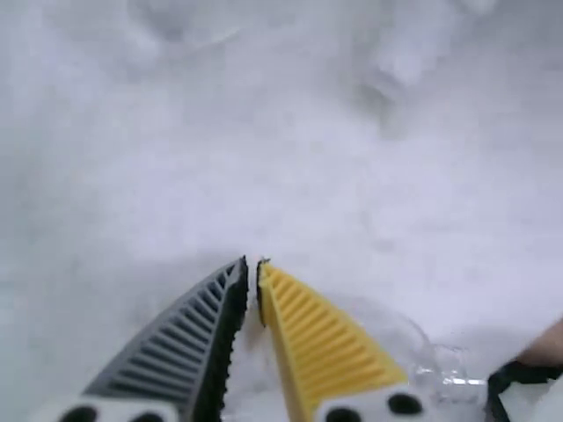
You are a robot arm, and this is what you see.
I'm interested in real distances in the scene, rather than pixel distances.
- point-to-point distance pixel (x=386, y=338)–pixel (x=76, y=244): 120 mm
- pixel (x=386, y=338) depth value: 154 mm
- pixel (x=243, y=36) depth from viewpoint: 115 mm
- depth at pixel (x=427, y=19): 110 mm
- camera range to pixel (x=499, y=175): 129 mm
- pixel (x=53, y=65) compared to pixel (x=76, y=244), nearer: Pixel (x=53, y=65)
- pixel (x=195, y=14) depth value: 113 mm
